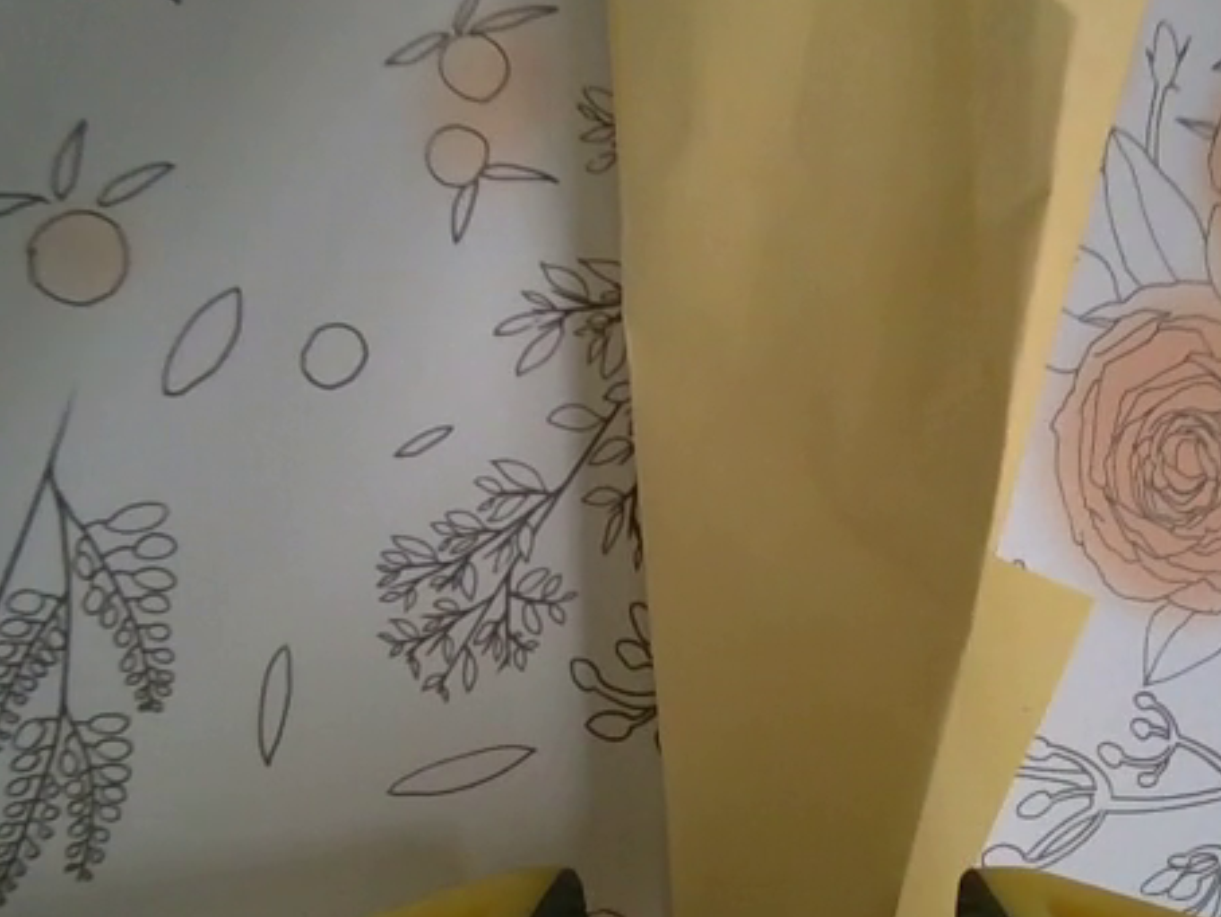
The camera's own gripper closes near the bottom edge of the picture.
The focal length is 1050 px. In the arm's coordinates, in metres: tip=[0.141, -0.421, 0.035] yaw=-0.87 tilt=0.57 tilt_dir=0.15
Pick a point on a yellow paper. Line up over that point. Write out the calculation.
Yellow paper: pixel (856, 106)
Spot straight below the gripper: (748, 889)
Error right in the image ≈ 0.012 m
Error up in the image ≈ 0.078 m
Image right, in the arm's axes = (cos(yaw), sin(yaw)) = (cos(-0.87), sin(-0.87)) = (0.645, -0.764)
Image up, in the arm's axes = (-sin(yaw), cos(yaw)) = (0.764, 0.645)
Move = error right × image right + error up × image up = 0.012 × (0.645, -0.764) + 0.078 × (0.764, 0.645) = (0.067, 0.041) m
Target = tip + move = (0.141, -0.421) + (0.067, 0.041) = (0.208, -0.380) m
Length of the move = √(0.067² + 0.041²) = 0.079 m
Lined up already (within 0.02 m)? 0.079 ≥ 0.02, so no
